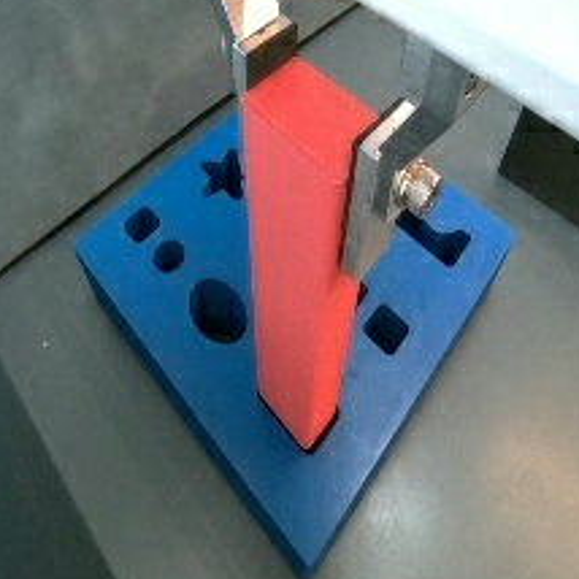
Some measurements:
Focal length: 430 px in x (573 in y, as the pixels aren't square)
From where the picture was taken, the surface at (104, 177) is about 0.384m away.
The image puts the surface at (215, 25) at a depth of 0.439m.
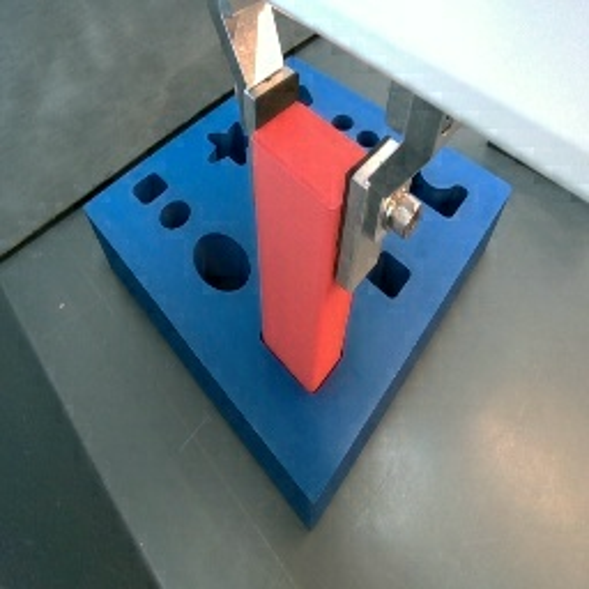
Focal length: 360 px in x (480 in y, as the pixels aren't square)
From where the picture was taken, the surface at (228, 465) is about 0.225m away.
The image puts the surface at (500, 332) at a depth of 0.264m.
